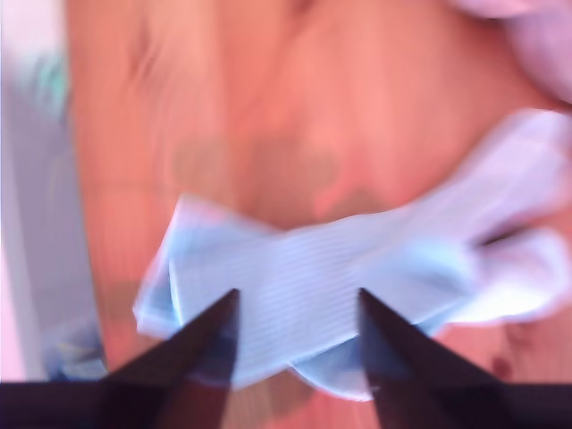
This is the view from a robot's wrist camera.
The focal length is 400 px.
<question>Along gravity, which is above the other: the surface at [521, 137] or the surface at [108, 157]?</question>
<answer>surface at [521, 137]</answer>
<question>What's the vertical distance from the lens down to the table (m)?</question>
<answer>0.235</answer>
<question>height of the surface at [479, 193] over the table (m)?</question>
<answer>0.041</answer>
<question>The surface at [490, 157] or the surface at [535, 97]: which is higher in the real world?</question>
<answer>surface at [490, 157]</answer>
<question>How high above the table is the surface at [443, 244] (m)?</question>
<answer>0.050</answer>
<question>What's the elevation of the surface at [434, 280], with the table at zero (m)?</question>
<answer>0.046</answer>
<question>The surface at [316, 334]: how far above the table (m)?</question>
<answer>0.030</answer>
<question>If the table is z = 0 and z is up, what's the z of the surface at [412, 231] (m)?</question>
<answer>0.032</answer>
